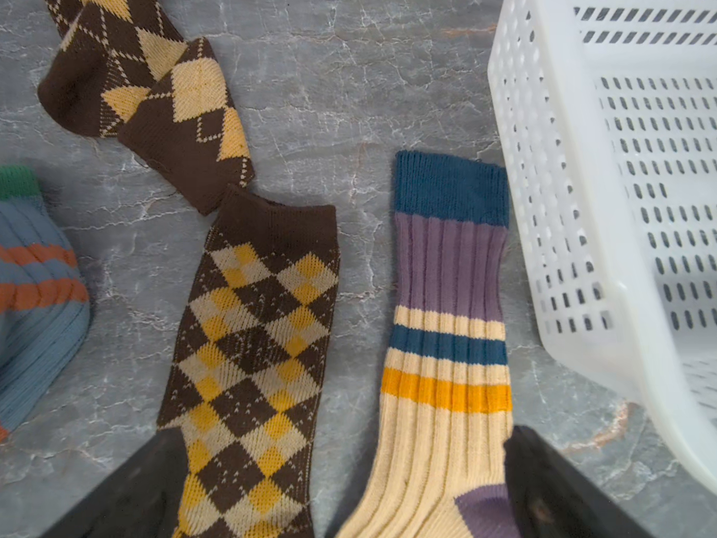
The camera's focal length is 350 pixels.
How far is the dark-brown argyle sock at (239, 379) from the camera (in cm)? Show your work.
Physical span ≈ 7.7 cm
Endpoints: (170, 374), (321, 385)
Span in the image = √((321 − 170)² + (385 − 374)²) = 151 px
Depth = focal length × physical span / span in the image = 350 × 7.7 / 151 = 17.8 cm
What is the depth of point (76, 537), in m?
0.060
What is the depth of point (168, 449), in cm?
8.8
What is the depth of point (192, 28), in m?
0.241
